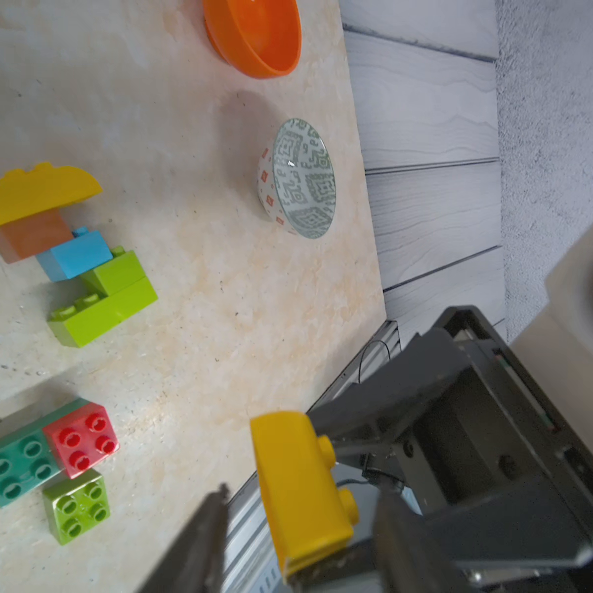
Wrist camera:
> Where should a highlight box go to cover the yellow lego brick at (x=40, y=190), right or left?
Left.
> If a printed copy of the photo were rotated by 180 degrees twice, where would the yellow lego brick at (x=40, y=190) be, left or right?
Left.
